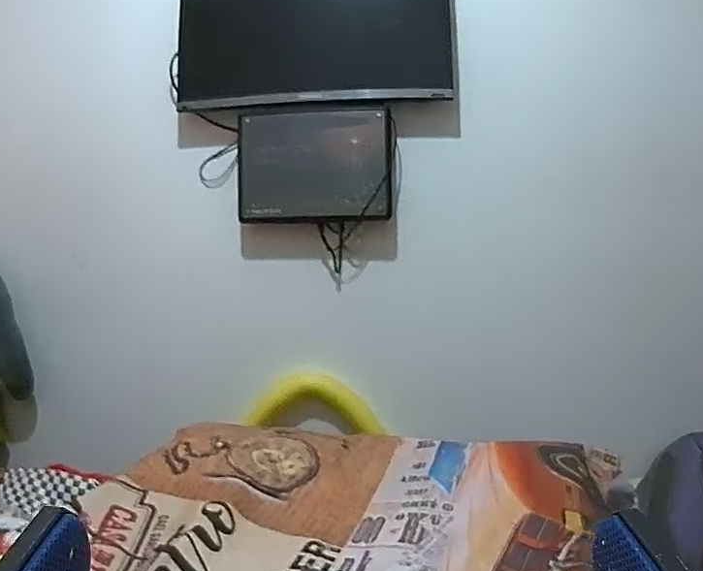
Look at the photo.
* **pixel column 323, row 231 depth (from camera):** 5 ft
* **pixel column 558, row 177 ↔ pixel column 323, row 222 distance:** 2 ft
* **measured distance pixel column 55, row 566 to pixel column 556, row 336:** 5 ft
